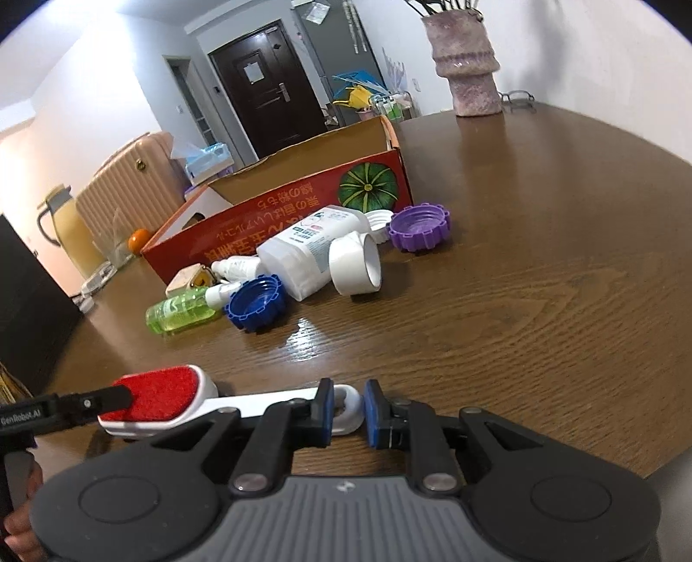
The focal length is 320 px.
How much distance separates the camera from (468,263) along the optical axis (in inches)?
8.75

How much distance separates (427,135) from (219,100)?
4.426 metres

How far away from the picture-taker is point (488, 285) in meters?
0.200

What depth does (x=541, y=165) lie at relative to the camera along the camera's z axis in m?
0.298

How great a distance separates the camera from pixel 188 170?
1.825 ft

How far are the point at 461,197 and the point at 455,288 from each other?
13.8cm

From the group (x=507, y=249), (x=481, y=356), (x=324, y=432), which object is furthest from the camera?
(x=507, y=249)

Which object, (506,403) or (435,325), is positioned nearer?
(506,403)

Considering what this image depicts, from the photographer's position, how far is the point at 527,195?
26.2 cm

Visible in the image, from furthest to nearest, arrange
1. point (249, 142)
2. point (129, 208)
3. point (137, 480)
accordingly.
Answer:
point (249, 142) → point (129, 208) → point (137, 480)

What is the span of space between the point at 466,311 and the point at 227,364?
0.178 meters

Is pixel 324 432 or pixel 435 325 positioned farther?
pixel 435 325

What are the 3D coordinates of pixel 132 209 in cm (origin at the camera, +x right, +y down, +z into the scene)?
(-50.8, -24.1, 60.7)

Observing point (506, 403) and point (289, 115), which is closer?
point (506, 403)

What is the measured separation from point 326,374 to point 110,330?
15.56 inches

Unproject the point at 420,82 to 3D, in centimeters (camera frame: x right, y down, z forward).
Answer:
(41.2, -130.6, 145.5)

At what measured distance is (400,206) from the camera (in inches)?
11.58

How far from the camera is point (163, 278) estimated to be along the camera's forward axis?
1.178ft

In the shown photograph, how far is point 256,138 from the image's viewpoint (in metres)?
4.168

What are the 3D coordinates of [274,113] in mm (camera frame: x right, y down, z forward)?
(-1067, -2891, 3949)

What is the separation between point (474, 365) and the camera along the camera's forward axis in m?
0.163

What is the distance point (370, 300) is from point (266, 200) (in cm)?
15.1

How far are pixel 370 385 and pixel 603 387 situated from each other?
121mm
